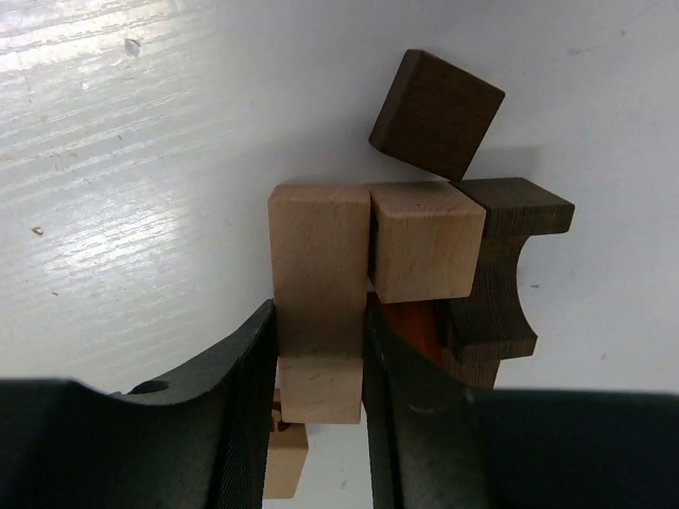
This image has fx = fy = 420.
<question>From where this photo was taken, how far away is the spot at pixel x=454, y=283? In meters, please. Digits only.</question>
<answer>0.13</answer>
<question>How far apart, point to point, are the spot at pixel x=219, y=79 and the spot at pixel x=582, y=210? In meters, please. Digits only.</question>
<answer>0.14</answer>
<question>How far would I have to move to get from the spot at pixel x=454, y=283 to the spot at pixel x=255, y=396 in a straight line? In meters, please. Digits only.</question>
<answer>0.07</answer>
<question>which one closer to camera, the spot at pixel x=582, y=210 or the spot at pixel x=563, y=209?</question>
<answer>spot at pixel x=563, y=209</answer>
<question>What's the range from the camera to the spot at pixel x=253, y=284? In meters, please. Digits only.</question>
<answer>0.15</answer>
